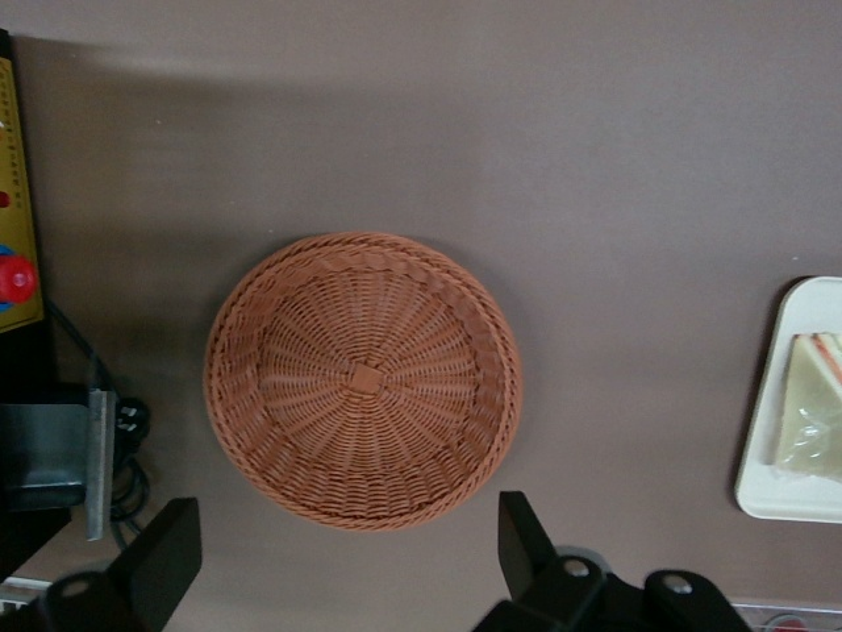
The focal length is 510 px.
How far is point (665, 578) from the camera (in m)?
0.100
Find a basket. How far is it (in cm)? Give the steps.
Location: (363, 365)
Edge pixels: (204, 381), (521, 381)
Size in pixels = 521 - 204 = 317 px
Actual size ≈ 28.9 cm
Distance from the camera = focal length × actual size / size in pixels = 510 × 28.9 / 317 = 46.5 cm
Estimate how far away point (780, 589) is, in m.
0.583
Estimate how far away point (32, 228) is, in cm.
47.4
